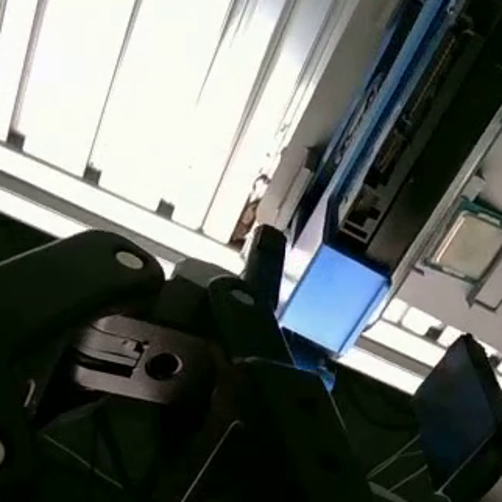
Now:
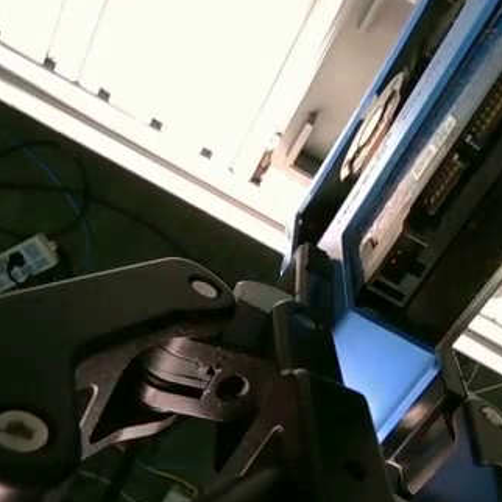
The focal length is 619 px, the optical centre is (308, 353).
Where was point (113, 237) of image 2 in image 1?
hidden
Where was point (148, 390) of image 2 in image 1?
moved
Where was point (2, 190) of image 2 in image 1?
out of view
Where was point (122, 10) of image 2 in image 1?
[25, 19]
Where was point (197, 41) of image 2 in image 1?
[136, 56]
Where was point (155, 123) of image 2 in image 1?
[90, 175]
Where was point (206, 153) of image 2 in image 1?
[165, 208]
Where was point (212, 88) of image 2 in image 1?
[165, 121]
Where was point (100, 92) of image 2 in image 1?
[11, 138]
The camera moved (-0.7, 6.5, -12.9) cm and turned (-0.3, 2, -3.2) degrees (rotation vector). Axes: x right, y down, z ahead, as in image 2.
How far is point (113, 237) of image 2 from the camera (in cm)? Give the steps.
Same point in image 1: hidden, so can't triangulate
Depth by eye ≈ 135.9 cm
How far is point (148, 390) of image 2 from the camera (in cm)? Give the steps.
Same point in image 1: it moved, so can't triangulate
Depth by eye ≈ 10.6 cm
